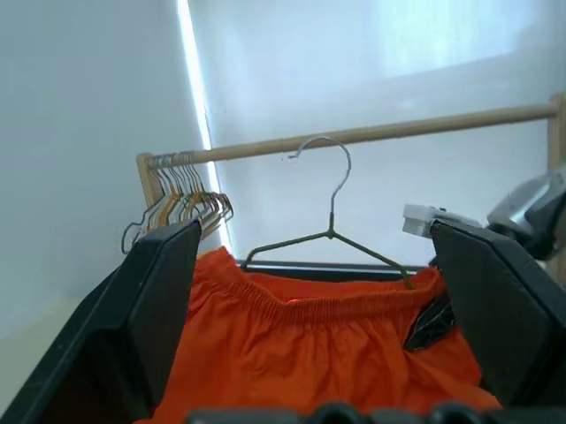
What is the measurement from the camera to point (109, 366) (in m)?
0.063

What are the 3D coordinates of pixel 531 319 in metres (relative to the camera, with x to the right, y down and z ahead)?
(0.047, 0.021, 0.065)

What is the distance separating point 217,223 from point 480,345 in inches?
31.26

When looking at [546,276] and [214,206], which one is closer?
[546,276]

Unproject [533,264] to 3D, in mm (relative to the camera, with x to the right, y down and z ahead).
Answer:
(51, 11, 70)

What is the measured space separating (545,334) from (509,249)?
0.064 ft

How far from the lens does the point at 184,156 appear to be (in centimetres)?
75.2

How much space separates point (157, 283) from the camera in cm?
7.1

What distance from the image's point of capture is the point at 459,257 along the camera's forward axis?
0.303 ft

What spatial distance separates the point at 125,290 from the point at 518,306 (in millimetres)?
77

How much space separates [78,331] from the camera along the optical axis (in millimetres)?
61

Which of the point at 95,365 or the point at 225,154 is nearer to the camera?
the point at 95,365

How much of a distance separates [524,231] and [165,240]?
0.321 meters

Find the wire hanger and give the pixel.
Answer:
(331, 233)

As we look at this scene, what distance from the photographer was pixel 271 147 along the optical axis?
717mm

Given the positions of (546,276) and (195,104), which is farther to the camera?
(195,104)

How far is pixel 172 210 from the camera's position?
759 millimetres

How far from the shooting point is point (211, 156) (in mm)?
744
